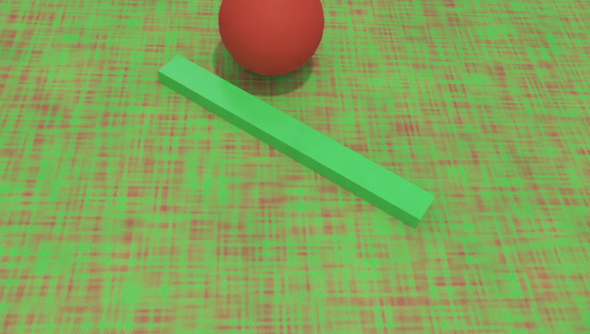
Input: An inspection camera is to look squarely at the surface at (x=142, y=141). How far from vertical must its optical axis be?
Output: 0°
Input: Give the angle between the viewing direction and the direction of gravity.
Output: 38°
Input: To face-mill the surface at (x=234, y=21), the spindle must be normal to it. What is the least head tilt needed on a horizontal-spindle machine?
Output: 27°
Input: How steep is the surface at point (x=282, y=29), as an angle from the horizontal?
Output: 61°
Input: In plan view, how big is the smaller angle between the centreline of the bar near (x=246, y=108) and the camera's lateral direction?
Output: 33°
